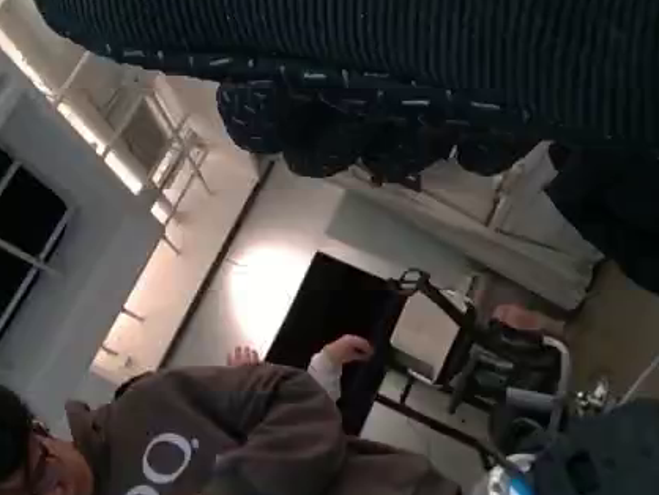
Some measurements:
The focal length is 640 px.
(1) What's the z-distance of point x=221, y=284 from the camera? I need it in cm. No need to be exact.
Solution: Depth: 473cm.
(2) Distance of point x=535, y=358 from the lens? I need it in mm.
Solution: Estimated at 2463mm.
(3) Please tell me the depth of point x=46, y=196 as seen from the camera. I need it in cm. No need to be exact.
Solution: I'd say 324cm.
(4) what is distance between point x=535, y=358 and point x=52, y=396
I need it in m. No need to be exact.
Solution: I get 2.49m.
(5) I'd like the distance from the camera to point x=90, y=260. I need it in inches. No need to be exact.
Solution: 139in from the camera.
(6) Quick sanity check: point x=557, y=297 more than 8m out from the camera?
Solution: no
